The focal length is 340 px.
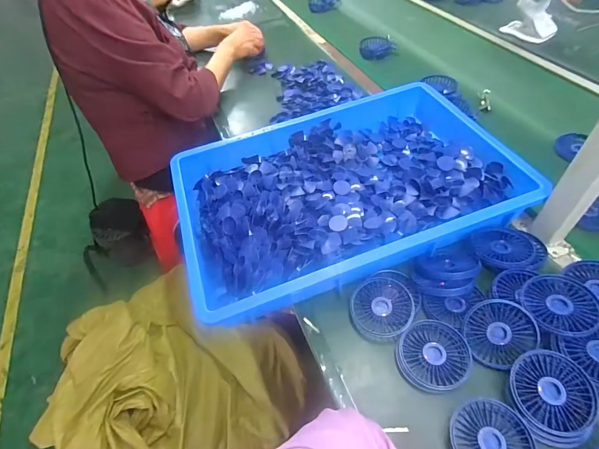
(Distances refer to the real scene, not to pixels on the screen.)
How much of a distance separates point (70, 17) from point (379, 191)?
0.70m

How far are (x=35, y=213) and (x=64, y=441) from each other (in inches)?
46.48

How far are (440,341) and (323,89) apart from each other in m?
0.62

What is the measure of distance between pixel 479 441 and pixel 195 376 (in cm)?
79.6

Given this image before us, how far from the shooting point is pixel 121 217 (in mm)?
1443

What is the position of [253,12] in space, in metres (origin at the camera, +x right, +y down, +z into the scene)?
(-0.161, -0.736, 1.173)

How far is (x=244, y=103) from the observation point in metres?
0.95

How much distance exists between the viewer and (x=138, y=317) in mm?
1072

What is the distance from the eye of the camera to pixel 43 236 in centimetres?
158.4

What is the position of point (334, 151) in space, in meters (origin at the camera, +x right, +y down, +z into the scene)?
(0.069, -0.145, 0.670)

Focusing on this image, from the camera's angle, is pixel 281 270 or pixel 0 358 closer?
pixel 281 270

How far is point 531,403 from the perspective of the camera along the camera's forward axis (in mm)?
398

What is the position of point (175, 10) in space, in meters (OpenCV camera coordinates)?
(-0.478, -0.824, 1.300)

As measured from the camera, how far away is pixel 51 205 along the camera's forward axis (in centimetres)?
163.5

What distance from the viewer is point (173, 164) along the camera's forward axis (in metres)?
0.63

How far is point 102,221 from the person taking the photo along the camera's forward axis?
1.39 metres

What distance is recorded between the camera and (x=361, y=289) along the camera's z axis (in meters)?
0.51

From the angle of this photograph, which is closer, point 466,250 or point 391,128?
point 466,250

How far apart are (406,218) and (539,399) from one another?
28.3 cm

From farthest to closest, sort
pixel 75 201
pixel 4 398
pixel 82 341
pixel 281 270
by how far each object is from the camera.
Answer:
pixel 75 201 → pixel 4 398 → pixel 82 341 → pixel 281 270

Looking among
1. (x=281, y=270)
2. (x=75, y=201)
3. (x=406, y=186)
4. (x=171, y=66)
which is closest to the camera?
(x=281, y=270)

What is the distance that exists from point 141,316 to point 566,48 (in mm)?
1433

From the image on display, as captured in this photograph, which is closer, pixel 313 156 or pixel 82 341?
pixel 313 156
